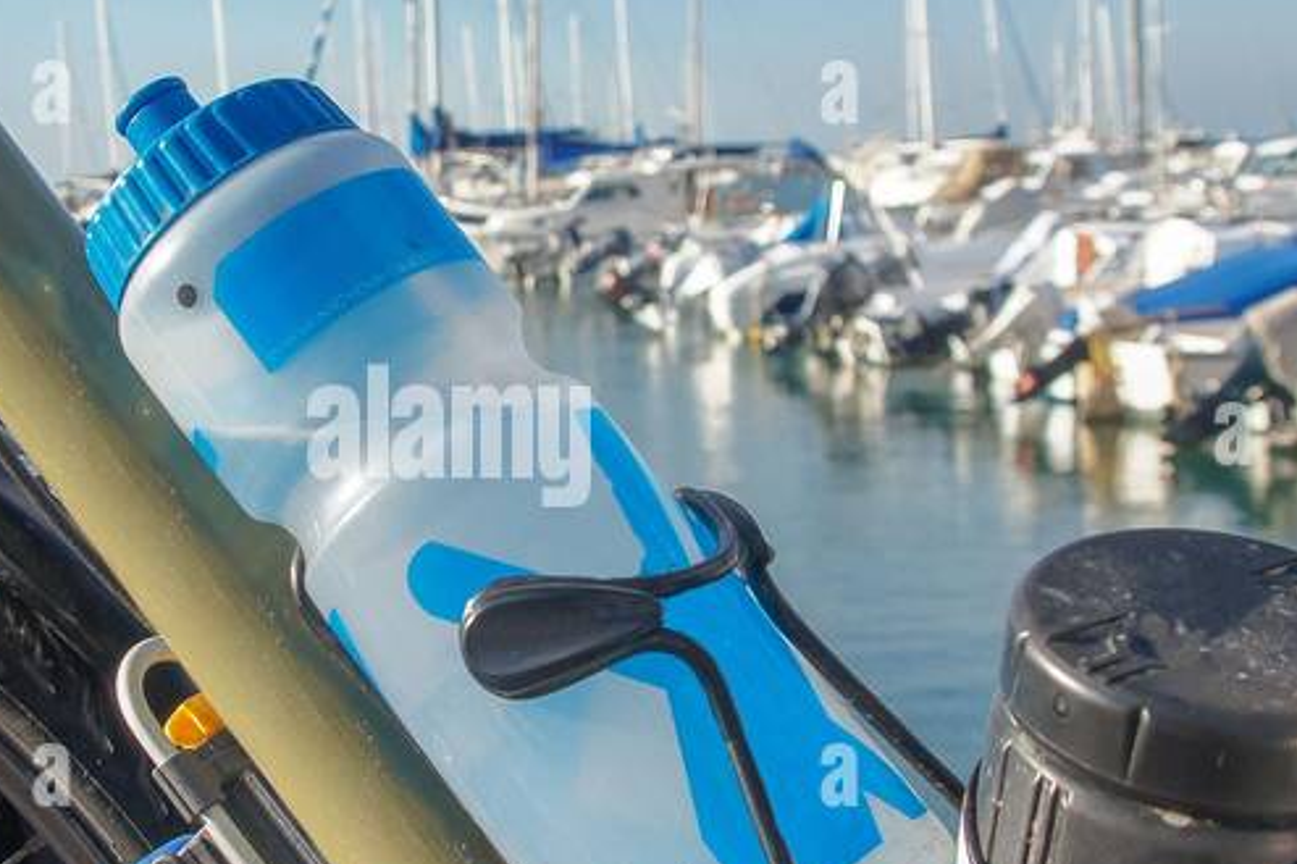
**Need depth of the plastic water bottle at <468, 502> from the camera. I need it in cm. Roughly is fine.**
Approximately 70cm.

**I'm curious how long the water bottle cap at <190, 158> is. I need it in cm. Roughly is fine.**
Approximately 7cm.

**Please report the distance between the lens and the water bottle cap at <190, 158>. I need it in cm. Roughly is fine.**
Approximately 70cm.

